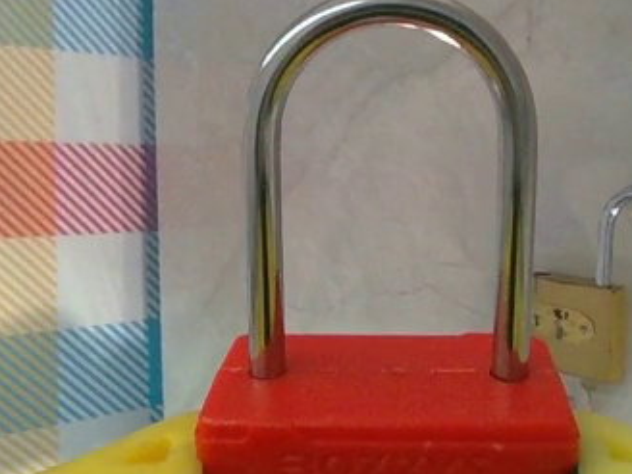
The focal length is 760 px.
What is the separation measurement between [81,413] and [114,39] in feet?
1.180

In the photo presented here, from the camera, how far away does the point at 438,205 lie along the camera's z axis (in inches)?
15.80

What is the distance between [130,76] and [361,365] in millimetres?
718

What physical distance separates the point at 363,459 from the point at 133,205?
0.713 metres

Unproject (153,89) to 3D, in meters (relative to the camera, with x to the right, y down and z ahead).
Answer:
(-0.165, -0.151, 0.773)

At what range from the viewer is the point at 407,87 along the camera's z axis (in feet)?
1.368

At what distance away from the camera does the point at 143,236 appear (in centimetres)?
76.9

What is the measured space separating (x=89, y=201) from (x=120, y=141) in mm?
66

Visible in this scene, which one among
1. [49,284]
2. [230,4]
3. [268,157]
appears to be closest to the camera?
[268,157]

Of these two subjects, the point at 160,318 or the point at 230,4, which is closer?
the point at 230,4

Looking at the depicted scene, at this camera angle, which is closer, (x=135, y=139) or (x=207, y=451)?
(x=207, y=451)

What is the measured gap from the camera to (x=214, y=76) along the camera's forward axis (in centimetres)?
60.8

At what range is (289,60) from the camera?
7.8cm

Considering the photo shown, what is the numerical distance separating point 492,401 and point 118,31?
74.0cm

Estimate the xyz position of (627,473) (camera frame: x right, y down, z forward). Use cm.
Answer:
(3.1, 2.3, 7.4)

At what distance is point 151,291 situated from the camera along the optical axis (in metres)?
0.774

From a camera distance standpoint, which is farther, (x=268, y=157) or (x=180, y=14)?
(x=180, y=14)

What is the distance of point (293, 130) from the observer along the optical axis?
51.5 cm

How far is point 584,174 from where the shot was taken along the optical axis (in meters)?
0.323

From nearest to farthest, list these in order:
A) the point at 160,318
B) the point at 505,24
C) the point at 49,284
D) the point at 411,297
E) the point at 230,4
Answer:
the point at 505,24 → the point at 411,297 → the point at 230,4 → the point at 49,284 → the point at 160,318

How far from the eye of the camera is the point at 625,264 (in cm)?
31.0

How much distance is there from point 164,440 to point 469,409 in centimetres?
3.4

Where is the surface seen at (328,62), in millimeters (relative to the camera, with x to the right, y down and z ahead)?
(8, -112, 478)
